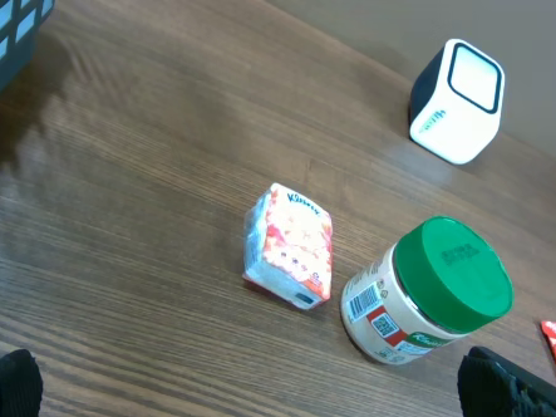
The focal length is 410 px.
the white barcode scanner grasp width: 11.0 centimeters
